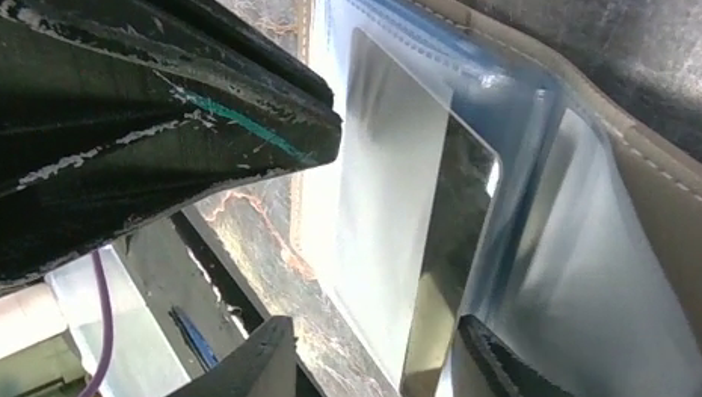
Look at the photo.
In this picture, how far from the camera is the spot at (289, 335)? [inches]
=> approximately 5.1 in
distance from camera to the spot at (411, 200)? [inches]
=> approximately 5.9 in
When you look at this picture and think about how far things are from the camera, which would you say is nearer, the spot at (260, 26) or the spot at (148, 53)?
=> the spot at (148, 53)
what is distance of the spot at (511, 301) to the camera
[inches]
=> approximately 5.4 in
depth from camera for the spot at (40, 255)
[inches]
=> approximately 5.0 in
Work out how far the spot at (568, 284) is from the camera's viewpoint. [inches]
=> approximately 4.8 in
